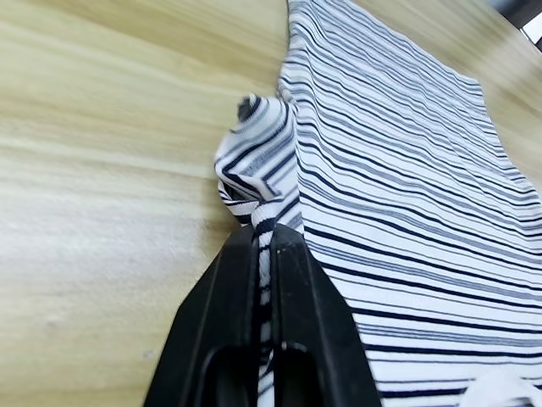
1. What's the camera's distance to point <484, 208>?
[1] 8.5 inches
[2] 18.0 inches
1
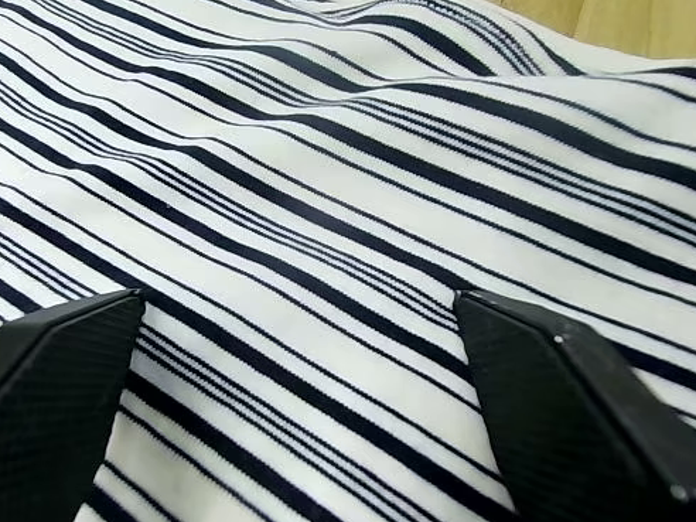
2. What's the camera's distance to point <140, 161>?
[1] 4.6 inches
[2] 2.3 inches
1
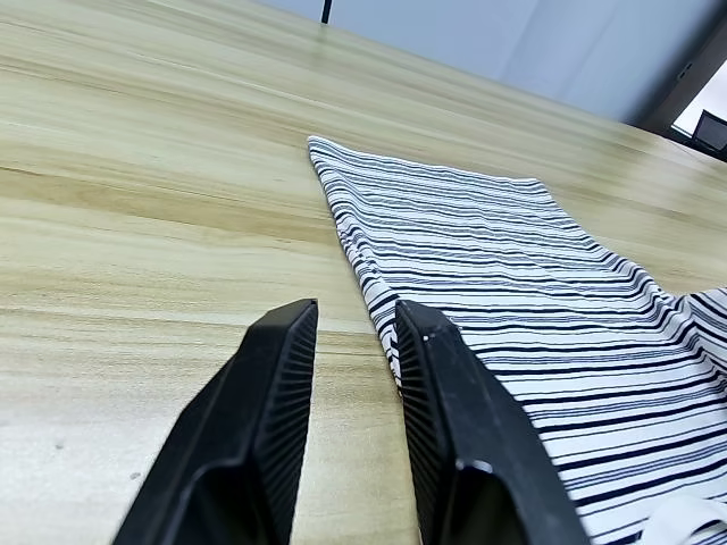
3. What's the camera's distance to point <198, 217>?
[1] 5.5 inches
[2] 8.9 inches
[3] 3.4 inches
[4] 14.5 inches
2
